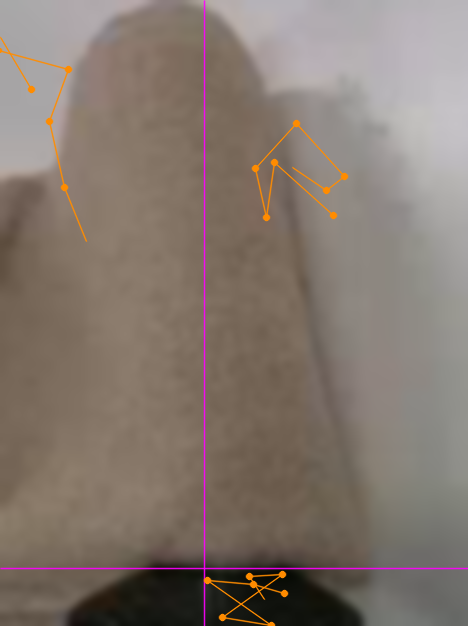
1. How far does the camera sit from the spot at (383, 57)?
Maybe 10.4 inches.
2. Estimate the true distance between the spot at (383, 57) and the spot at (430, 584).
It's about 6.1 inches.
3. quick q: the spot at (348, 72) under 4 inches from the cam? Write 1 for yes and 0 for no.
0
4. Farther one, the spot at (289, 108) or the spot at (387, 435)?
The spot at (289, 108), by depth.
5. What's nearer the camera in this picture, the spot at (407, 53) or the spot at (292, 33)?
The spot at (407, 53) is the nearer one.
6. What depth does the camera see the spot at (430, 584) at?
About 8.2 inches.
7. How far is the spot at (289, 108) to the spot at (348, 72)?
About 1.0 inches apart.
